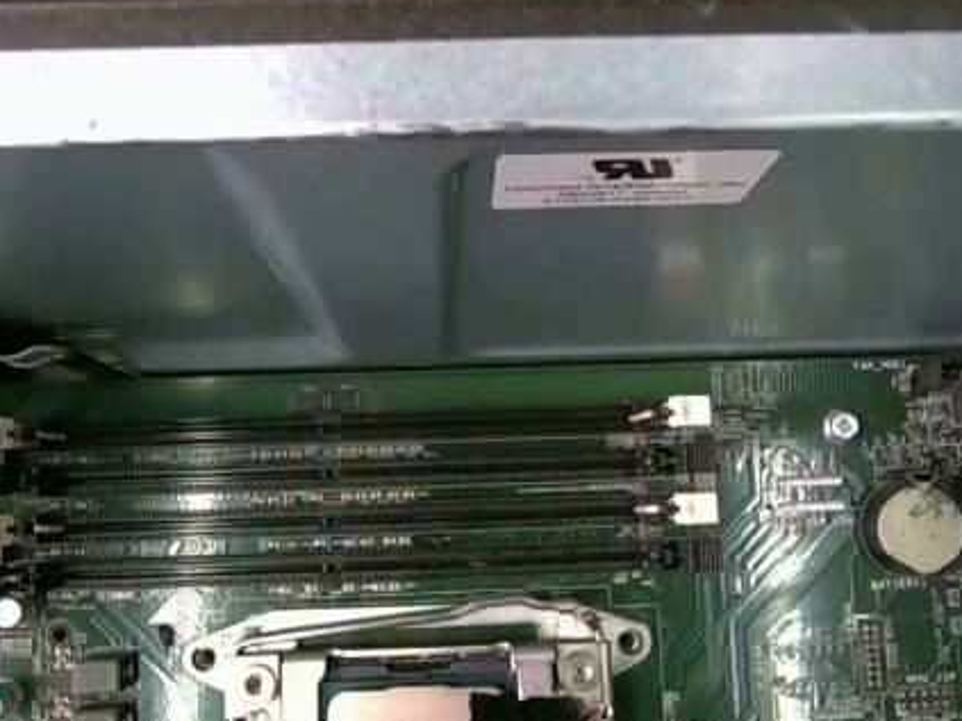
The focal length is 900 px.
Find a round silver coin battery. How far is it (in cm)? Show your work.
Location: (913, 526)
Opposite edges: (914, 478), (914, 574)
Size in the image = 574 − 478 = 96 px
Physical size ≈ 2.1 cm
Depth = focal length × physical size ÷ size in the image = 900 × 2.1 ÷ 96 = 19.7 cm
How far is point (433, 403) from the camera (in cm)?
20.6
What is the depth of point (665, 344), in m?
0.19
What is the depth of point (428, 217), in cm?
11.0
